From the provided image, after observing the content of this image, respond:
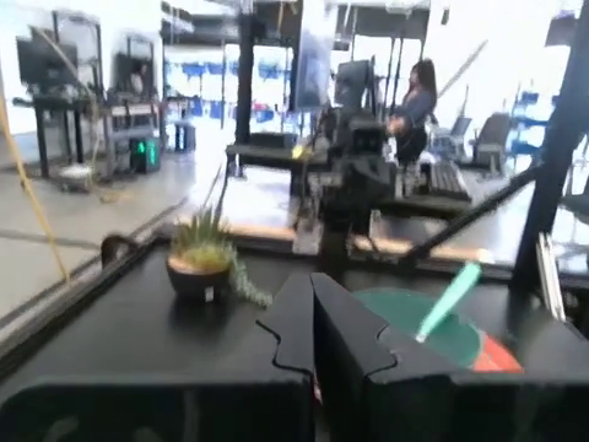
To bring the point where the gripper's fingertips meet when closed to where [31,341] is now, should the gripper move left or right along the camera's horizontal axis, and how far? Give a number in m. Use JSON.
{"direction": "left", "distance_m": 0.326}

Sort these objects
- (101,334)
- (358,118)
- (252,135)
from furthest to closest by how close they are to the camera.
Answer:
(252,135), (358,118), (101,334)

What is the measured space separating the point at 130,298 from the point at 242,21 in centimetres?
93.8

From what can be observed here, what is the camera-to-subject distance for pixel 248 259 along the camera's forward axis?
0.767 m

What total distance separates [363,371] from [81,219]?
3.888 meters

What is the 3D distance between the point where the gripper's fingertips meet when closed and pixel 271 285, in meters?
0.574

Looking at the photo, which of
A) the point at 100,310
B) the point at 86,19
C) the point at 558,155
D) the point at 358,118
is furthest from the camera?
the point at 86,19

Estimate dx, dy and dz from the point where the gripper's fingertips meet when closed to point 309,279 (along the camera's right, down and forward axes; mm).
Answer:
(-1, -5, -8)

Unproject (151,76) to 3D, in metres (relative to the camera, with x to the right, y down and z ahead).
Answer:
(-1.819, -1.832, 4.957)

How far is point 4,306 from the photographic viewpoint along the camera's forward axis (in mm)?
2050

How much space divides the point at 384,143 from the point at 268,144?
25.54 inches

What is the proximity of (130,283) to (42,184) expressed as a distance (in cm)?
459.8

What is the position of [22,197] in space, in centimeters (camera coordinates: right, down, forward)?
(-276.7, -24.4, 388.3)

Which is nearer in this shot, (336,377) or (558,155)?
(336,377)

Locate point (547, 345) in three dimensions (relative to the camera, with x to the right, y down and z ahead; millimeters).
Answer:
(359, 177, 575)

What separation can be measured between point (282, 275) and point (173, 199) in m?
3.798

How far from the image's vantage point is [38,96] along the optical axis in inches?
156.83

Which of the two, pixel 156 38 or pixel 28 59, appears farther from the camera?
pixel 156 38

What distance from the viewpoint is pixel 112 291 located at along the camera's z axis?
61.0cm

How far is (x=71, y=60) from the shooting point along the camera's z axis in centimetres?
410.2

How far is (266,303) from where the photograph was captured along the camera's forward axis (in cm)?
60.7

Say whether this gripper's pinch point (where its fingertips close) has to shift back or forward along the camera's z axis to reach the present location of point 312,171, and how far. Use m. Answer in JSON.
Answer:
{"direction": "forward", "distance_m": 0.473}

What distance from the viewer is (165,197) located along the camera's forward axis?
4.341 meters

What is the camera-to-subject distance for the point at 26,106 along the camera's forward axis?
398.4 cm

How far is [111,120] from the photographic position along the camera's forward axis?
483.6 cm

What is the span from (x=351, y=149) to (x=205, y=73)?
4896 millimetres

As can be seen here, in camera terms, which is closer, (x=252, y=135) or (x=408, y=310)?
(x=408, y=310)
